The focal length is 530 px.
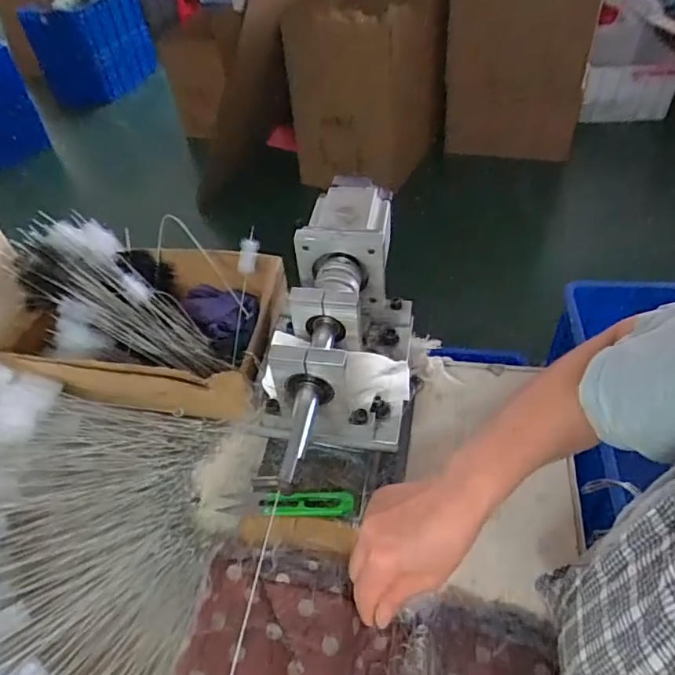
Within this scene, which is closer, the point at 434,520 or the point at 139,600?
the point at 434,520

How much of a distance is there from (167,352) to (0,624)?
28.0 centimetres

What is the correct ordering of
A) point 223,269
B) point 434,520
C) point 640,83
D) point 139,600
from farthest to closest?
point 640,83
point 223,269
point 139,600
point 434,520

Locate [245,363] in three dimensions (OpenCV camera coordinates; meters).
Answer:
(-0.090, 0.026, 0.515)

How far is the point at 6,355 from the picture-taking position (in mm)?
544

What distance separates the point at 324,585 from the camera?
1.320ft

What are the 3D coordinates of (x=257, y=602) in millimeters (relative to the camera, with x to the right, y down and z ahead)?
(-59, 198, 394)

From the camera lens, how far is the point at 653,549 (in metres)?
0.266

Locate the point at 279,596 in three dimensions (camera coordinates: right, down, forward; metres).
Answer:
(-0.044, 0.195, 0.398)

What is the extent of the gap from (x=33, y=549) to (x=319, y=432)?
266 millimetres

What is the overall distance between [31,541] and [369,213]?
43.1 centimetres

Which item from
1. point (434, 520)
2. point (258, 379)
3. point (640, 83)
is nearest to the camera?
point (434, 520)

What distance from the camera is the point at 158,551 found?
0.475m

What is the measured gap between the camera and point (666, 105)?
7.358ft

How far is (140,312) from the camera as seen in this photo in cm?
60.3

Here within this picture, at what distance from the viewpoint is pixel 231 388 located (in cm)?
52.4

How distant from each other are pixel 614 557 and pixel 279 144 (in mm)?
2604

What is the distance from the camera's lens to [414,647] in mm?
413

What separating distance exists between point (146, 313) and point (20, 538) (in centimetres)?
25.5

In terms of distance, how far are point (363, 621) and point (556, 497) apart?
22.0cm

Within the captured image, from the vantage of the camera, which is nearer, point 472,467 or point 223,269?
point 472,467

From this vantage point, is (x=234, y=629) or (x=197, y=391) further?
(x=197, y=391)

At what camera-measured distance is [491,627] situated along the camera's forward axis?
42.1cm
